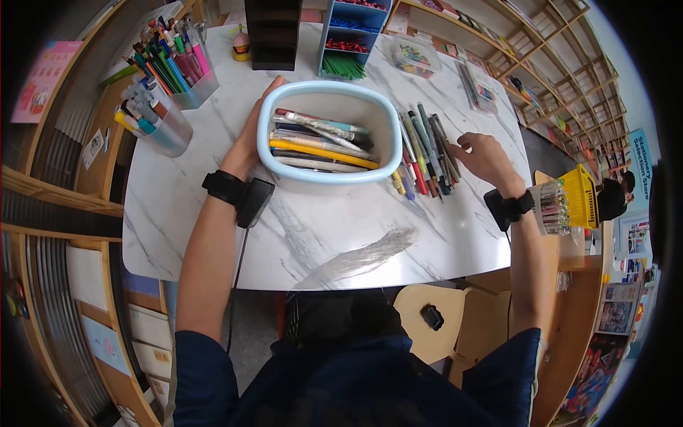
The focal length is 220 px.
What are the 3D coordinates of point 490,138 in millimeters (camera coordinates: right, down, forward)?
(261, -128, 278)

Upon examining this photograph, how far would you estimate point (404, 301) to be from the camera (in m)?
0.64

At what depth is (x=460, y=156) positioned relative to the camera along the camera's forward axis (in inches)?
12.89

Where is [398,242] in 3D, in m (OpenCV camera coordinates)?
(0.107, 0.044, 0.350)

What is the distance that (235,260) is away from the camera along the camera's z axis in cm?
28.9

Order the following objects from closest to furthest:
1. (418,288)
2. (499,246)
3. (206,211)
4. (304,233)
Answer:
(206,211)
(304,233)
(499,246)
(418,288)

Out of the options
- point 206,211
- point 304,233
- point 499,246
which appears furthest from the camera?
point 499,246

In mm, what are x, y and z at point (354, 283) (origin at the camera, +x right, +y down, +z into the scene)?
(32, 106, 330)

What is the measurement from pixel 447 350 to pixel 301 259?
0.74 metres

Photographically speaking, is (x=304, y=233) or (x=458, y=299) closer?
(x=304, y=233)

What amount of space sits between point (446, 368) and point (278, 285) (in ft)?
4.83

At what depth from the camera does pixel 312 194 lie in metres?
0.34

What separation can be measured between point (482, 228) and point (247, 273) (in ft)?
1.49

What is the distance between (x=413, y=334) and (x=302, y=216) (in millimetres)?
586

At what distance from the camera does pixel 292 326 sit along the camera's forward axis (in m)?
0.43

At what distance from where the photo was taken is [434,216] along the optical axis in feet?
1.21

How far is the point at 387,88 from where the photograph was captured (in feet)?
1.26

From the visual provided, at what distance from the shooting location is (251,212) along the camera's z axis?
28.2 cm

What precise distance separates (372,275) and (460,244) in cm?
19.0

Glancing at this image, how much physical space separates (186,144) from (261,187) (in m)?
0.17

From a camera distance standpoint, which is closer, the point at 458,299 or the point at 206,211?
the point at 206,211

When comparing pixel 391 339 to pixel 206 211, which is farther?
pixel 391 339

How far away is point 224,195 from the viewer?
0.839 ft
